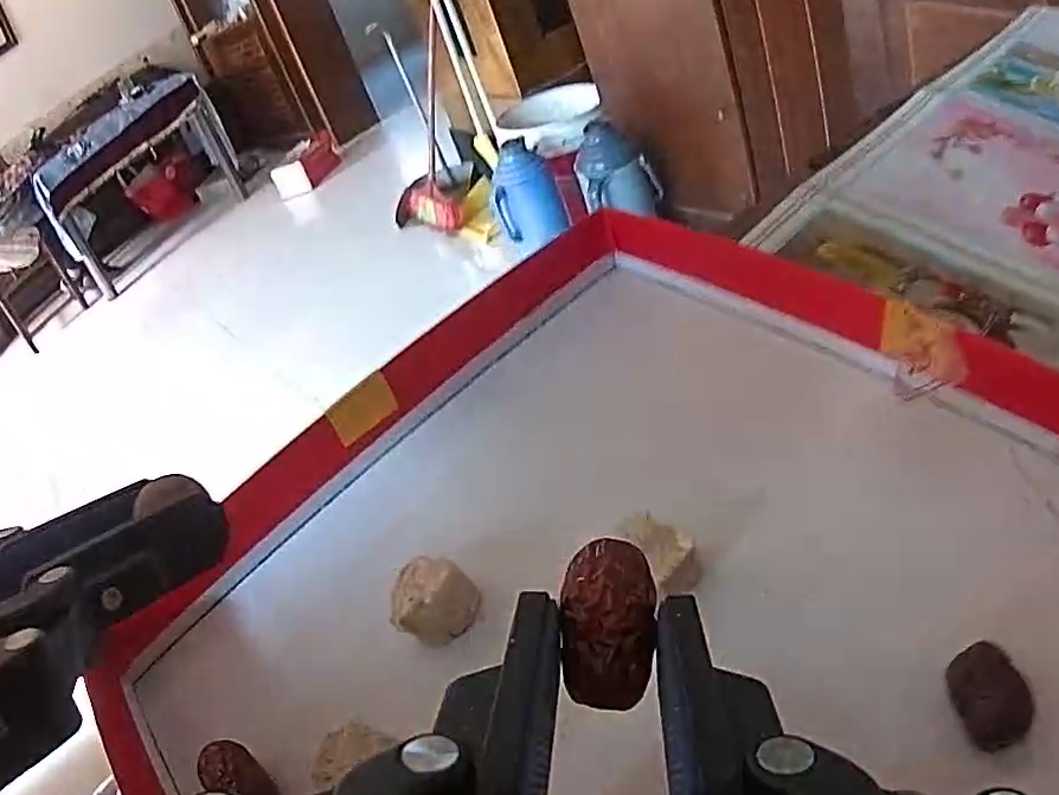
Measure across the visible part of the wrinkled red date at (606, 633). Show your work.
Real size ≈ 3.0 cm
Edges: (603, 709), (612, 536)
Apparent size = sqrt((612 - 603)^2 + (709 - 536)^2) = 173 px
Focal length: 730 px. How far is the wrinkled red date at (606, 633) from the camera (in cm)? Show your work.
Depth = focal length * real size / apparent size = 730 * 3.0 / 173 = 12.7 cm
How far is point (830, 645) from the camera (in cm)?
17.0
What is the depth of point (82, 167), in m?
2.539
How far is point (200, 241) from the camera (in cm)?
291.8
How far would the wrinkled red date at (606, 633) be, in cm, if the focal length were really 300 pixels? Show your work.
Depth = focal length * real size / apparent size = 300 * 3.0 / 173 = 5.2 cm
